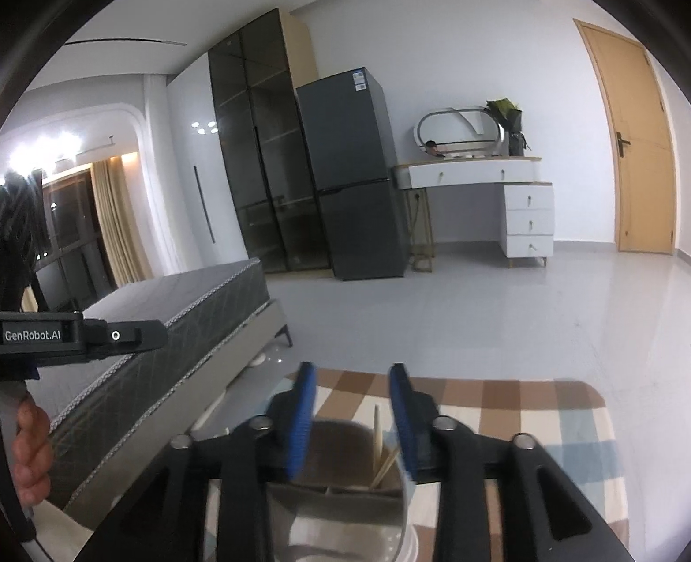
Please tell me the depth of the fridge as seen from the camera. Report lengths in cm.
159.4 cm

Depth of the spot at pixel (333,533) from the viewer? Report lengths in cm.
18.8 cm

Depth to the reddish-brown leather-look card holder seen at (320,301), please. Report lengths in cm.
not found

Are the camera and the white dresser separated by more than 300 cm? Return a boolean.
false

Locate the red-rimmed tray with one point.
red-rimmed tray not visible

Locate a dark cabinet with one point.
(259,148)

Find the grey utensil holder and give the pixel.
(338,493)

